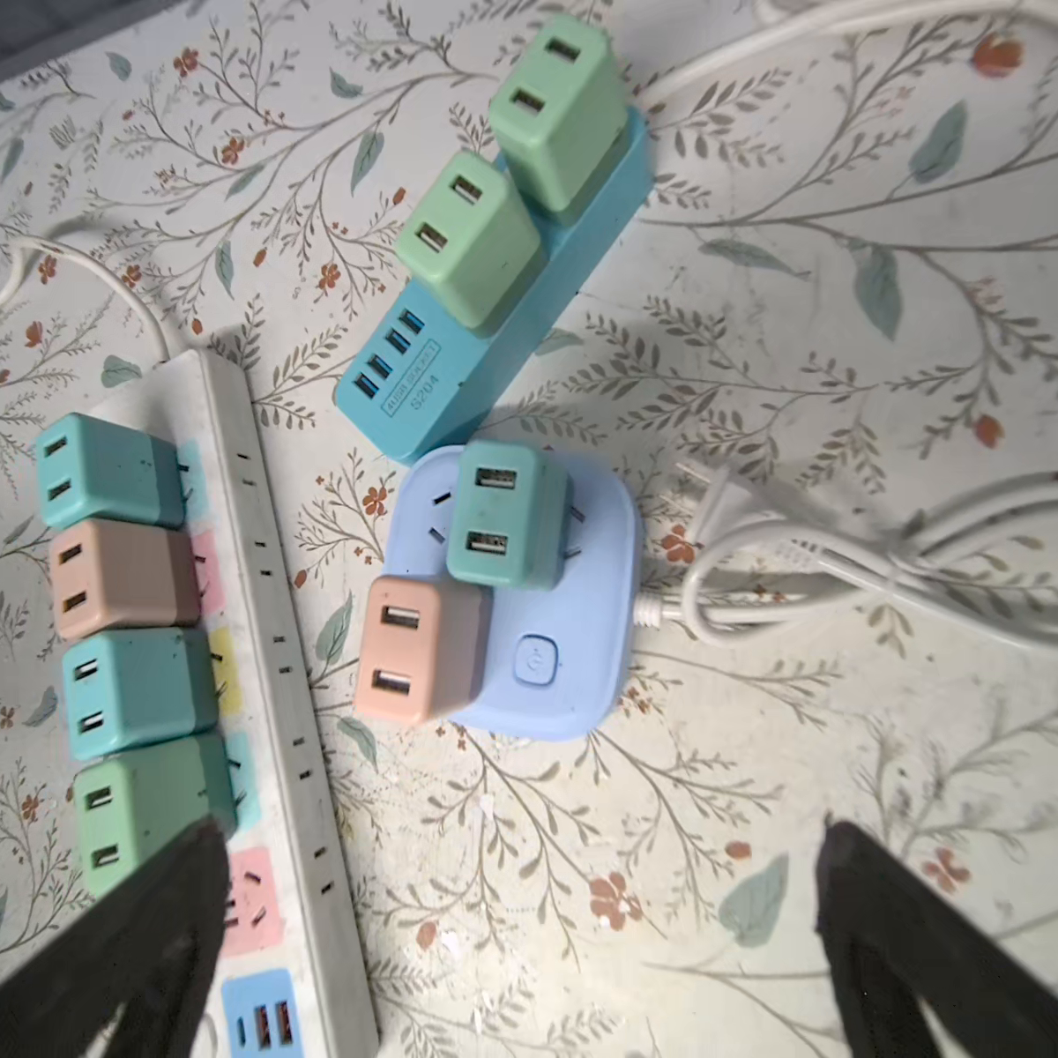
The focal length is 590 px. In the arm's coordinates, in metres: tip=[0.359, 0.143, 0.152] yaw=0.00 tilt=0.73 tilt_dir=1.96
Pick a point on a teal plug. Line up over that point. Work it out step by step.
Teal plug: at (516, 487)
Going straight down, the gripper lands at: (635, 728)
Gap right in the picture ≈ -0.022 m
Gap up in the picture ≈ 0.072 m
Picture right, in the arm's axes = (cos(yaw), sin(yaw)) = (cos(0.00), sin(0.00)) = (1.000, 0.000)
Picture up, in the arm's axes = (-sin(yaw), cos(yaw)) = (0.000, 1.000)
Move = gap right × picture right + gap up × picture up = -0.022 × (1.000, 0.000) + 0.072 × (0.000, 1.000) = (-0.022, 0.072) m
Target = tip + move = (0.359, 0.143) + (-0.022, 0.072) = (0.337, 0.215) m
Distance to move = √((-0.022)² + 0.072²) = 0.075 m
Already lined up (within 0.02 m)? 0.075 ≥ 0.02, so no
